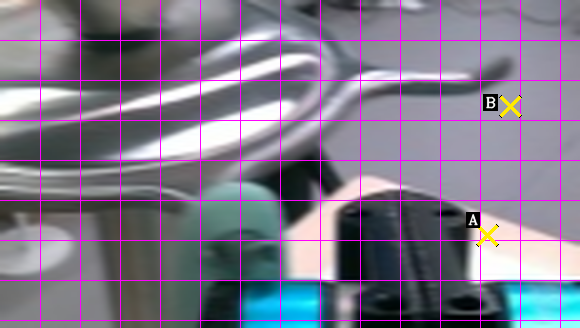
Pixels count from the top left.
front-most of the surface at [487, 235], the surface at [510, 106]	surface at [487, 235]
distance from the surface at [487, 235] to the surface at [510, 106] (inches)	76.5
